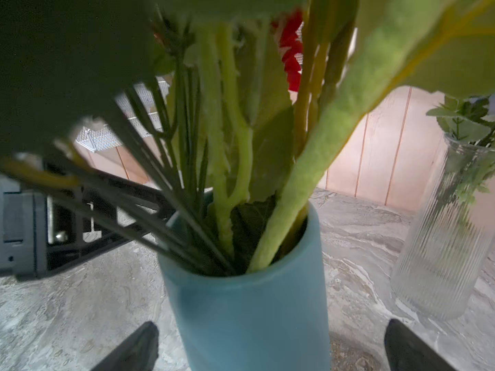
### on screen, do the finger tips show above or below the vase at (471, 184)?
below

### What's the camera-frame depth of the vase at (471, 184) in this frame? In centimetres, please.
22

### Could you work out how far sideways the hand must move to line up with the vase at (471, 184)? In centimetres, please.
right: 20

